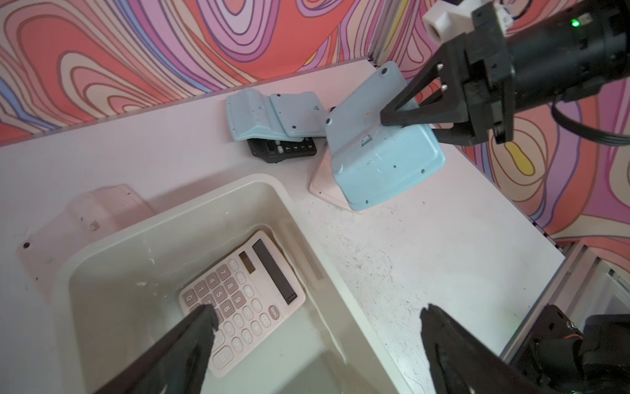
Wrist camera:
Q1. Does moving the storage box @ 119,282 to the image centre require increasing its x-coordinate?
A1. yes

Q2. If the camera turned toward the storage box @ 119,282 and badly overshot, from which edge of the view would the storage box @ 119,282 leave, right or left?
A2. right

